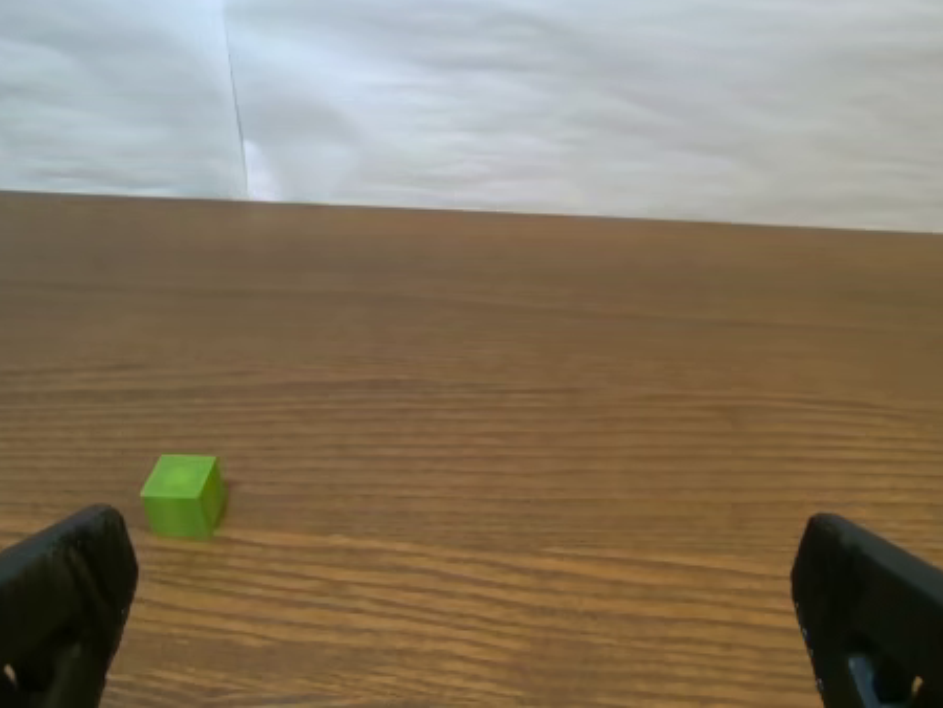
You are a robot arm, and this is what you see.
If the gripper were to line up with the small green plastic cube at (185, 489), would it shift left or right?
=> Left.
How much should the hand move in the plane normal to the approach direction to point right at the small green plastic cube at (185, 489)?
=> Left 12.4 centimetres, then down 12.7 centimetres.
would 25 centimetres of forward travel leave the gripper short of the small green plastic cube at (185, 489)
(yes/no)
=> No.
